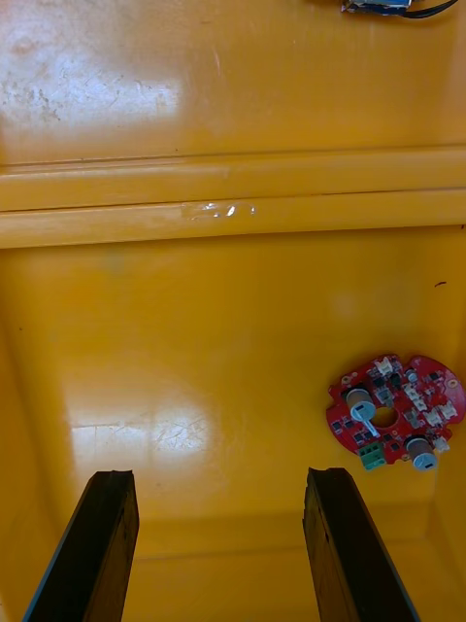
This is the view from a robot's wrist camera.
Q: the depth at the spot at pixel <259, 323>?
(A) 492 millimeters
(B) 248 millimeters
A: (B)
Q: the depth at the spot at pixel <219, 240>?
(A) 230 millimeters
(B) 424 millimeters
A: (A)
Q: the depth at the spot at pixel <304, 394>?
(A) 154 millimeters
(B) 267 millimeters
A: (B)
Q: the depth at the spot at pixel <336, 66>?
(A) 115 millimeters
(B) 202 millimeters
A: (B)
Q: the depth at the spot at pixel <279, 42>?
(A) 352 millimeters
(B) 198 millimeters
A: (B)
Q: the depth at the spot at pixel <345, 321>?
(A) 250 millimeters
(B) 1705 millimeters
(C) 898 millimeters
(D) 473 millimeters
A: (A)
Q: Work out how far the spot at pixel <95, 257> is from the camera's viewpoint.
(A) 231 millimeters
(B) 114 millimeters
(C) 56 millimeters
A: (A)
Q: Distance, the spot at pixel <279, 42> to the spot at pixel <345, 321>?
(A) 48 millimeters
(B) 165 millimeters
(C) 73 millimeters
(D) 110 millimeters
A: (B)
